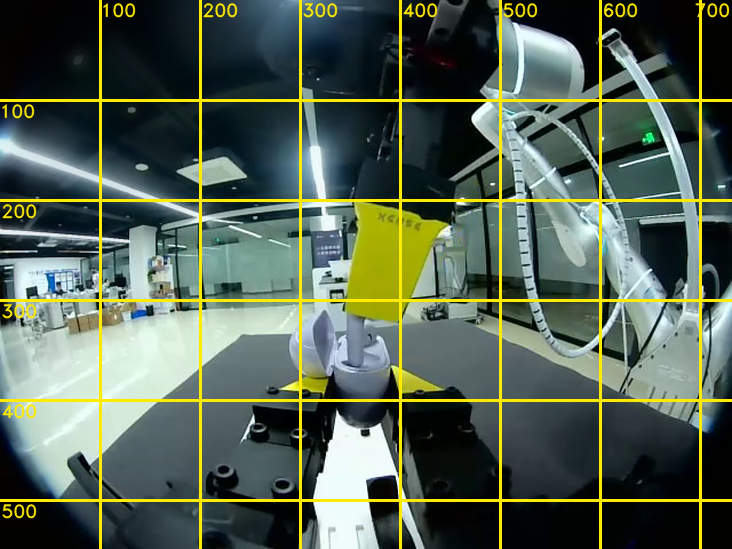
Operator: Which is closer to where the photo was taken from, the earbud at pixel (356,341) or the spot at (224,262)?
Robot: The earbud at pixel (356,341)
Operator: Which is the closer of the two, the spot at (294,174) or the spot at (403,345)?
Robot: The spot at (403,345)
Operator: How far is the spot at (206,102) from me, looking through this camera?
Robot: 5.4 ft
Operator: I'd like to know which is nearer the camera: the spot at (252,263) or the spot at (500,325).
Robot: The spot at (500,325)
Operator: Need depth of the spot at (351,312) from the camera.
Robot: 0.3 ft
